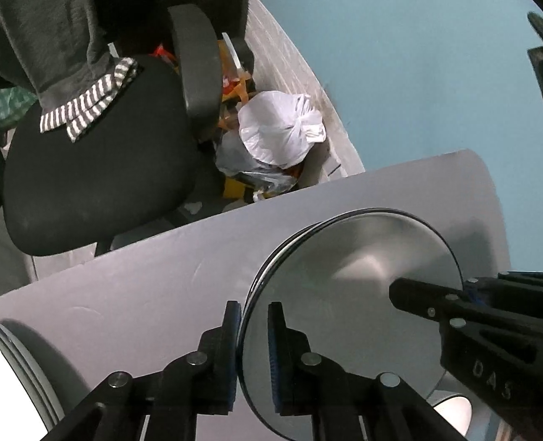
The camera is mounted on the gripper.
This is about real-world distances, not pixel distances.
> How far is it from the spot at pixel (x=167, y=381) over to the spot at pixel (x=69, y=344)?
162 millimeters
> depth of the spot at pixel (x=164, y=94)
417 millimeters
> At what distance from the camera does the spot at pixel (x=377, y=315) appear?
135 millimeters
